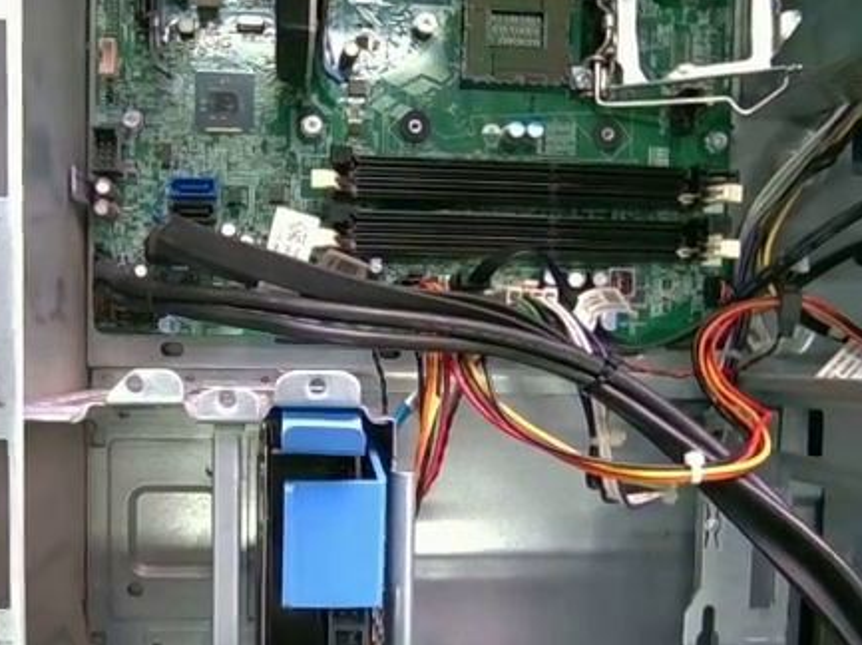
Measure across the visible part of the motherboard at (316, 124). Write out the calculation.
Physical span ≈ 24.6 cm
Edges: (92, 122), (731, 129)
Span in pixels = √((731 - 92)² + (129 - 122)²) = 639 px
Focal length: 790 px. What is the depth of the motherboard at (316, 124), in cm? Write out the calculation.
Distance = focal length × physical span / span in pixels = 790 × 24.6 / 639 = 30.4 cm
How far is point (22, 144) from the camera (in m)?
0.145
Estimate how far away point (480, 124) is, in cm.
30.1
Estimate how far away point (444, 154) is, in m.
0.300
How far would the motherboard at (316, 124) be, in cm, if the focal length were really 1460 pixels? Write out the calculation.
Distance = focal length × physical span / span in pixels = 1460 × 24.6 / 639 = 56.2 cm
